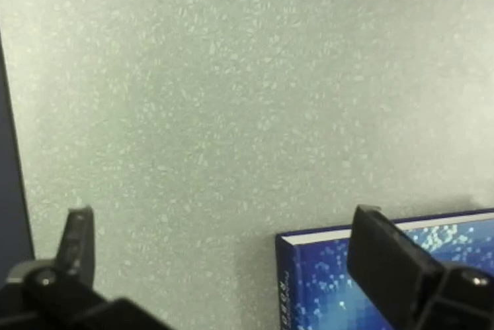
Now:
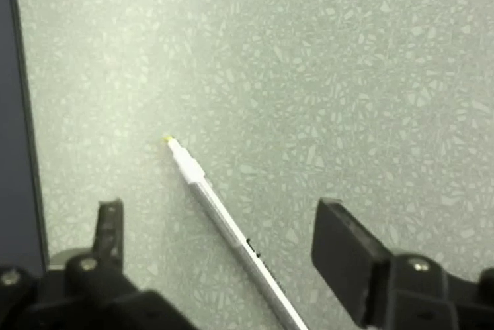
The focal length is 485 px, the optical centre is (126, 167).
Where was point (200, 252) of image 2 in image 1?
[132, 220]
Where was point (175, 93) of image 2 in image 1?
[117, 117]
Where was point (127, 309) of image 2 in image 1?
on the gripper
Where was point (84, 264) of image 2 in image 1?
on the gripper
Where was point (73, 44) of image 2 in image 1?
[45, 80]
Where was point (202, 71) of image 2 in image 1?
[134, 103]
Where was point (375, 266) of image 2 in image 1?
on the gripper
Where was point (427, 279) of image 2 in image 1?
on the gripper
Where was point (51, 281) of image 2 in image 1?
on the gripper
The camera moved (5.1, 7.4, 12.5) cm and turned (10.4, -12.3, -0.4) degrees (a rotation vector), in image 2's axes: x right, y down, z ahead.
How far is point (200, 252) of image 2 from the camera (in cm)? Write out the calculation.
Match in image 1: (132, 220)
Lens distortion: small
Corrected for the turn = (132, 220) rotated by (-10.4, 12.3, 0.4) degrees = (240, 315)
Disparity in y = 315 − 252 = 63 px
Pixels from centre = 315 − 167 = 148 px
Depth = (focal length × move down − pixels from centre × move ahead) / disparity = (485 × 7.4 − 148 × 12.5) / 63 = (3589 − 1850) / 63 = 1739 / 63 = 27.6 cm
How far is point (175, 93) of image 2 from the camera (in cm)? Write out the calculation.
Match in image 1: (117, 117)
Lens distortion: small
Corrected for the turn = (117, 117) rotated by (-10.4, 12.3, 0.4) degrees = (223, 206)
Disparity in y = 206 − 93 = 113 px
Pixels from centre = 206 − 167 = 39 px
Depth = (focal length × move down − pixels from centre × move ahead) / disparity = (485 × 7.4 − 39 × 12.5) / 113 = (3589 − 487.5) / 113 = 3101.5 / 113 = 27.4 cm
